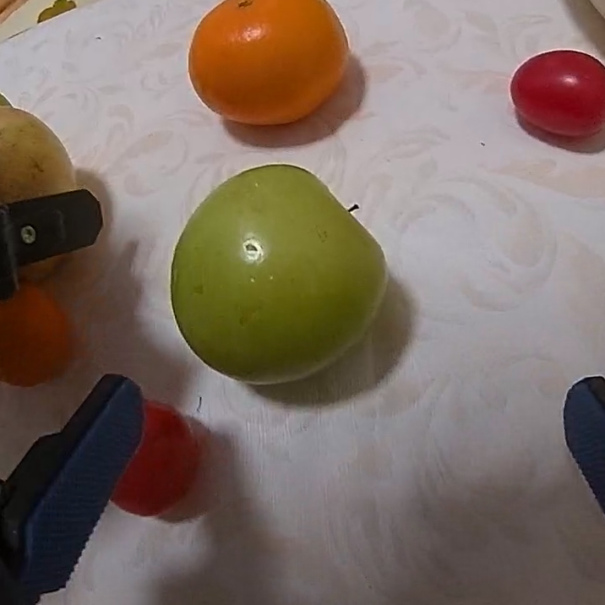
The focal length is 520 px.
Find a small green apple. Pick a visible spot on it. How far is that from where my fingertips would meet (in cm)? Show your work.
Where the fingertips would meet: at (356, 381), depth ≈ 12.9 cm
Small green apple: at (276, 275), depth ≈ 11.0 cm
Ahead = object depth - fingertip depth = 11.0 - 12.9 = -1.9 cm
Right of the fingertips ≈ -1.7 cm
Down from the fingertips ≈ -2.8 cm
Distance = sqrt(ahead^2 + right^2 + down^2) = sqrt((-1.9)^2 + (-1.7)^2 + (-2.8)^2) = 3.8 cm
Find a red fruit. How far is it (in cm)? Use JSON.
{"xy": [160, 474], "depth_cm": 11.8}
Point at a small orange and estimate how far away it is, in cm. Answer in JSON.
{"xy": [23, 337], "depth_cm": 14.2}
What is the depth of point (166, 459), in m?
0.120
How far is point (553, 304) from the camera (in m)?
0.139
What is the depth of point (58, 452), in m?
0.074
